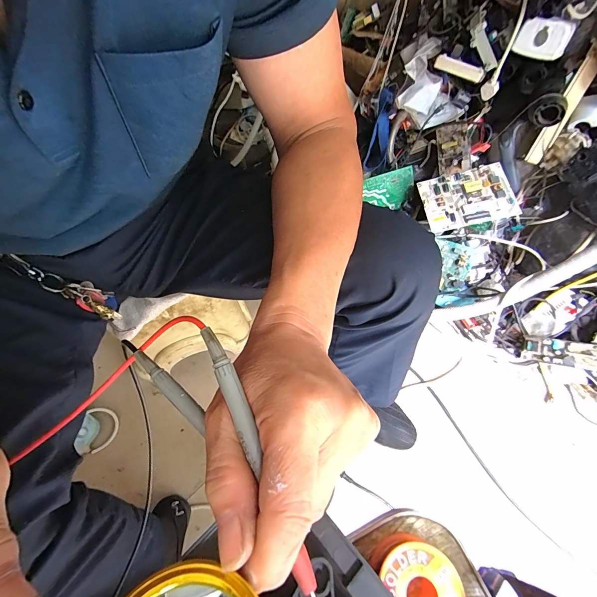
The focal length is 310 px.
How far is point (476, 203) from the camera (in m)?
0.735
